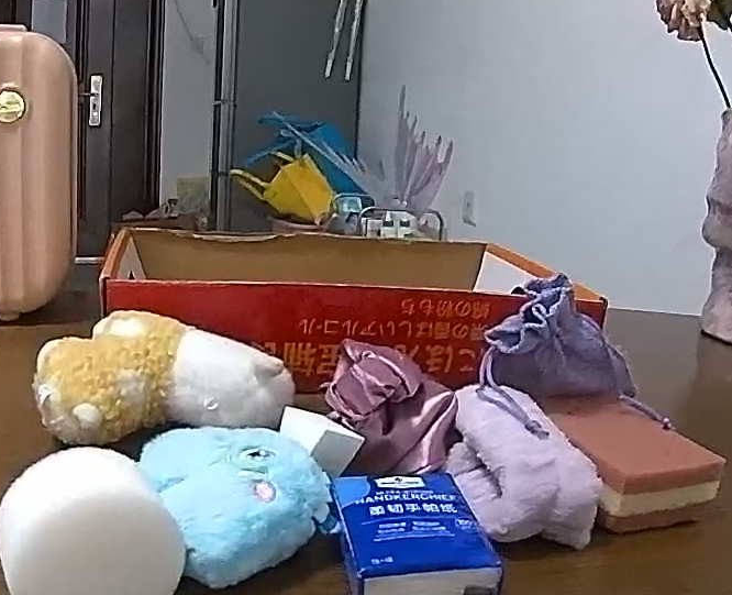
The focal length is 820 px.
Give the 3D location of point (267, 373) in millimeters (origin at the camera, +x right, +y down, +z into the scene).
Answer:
(-50, 38, 413)

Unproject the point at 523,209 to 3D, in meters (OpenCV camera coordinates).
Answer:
(0.366, -0.209, 1.883)

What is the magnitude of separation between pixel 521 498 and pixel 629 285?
1.20 m

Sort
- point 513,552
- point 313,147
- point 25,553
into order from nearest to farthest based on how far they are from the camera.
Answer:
point 25,553, point 513,552, point 313,147

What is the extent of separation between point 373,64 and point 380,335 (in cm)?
273.7

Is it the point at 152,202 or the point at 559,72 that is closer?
the point at 559,72

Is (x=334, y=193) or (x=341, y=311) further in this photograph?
(x=334, y=193)

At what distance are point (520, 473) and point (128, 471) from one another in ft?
0.54

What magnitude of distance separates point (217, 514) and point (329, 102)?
3.10m

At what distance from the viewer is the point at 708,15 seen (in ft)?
2.33

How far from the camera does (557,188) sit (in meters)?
1.72

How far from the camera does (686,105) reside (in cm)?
127.6

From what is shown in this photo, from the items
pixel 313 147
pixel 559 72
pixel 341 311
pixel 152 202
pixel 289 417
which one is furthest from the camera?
pixel 152 202

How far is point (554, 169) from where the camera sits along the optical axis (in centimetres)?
173.7

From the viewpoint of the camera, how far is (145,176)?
4.85 m

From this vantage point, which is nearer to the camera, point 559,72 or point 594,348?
point 594,348

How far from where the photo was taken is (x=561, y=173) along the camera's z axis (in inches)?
67.37

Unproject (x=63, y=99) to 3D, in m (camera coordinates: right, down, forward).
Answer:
(-0.230, -0.163, 0.606)

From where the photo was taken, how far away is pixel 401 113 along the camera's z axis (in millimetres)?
2759

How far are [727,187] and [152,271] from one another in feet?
1.90

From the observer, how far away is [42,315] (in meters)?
0.65

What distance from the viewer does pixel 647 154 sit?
140.0 cm

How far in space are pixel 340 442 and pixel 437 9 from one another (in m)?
2.27
